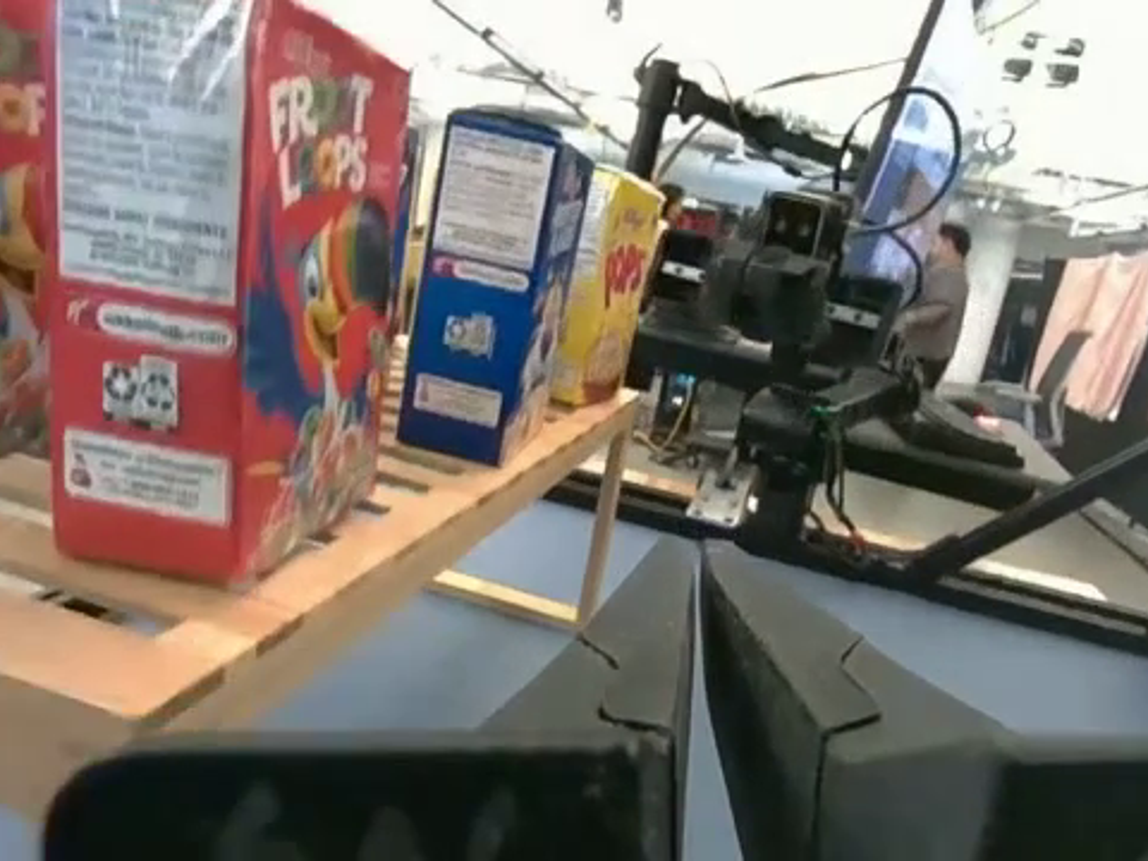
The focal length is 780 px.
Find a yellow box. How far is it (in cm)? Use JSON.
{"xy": [615, 247], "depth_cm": 40.5}
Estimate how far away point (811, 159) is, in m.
1.25
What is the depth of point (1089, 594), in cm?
76.7
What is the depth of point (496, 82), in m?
5.05
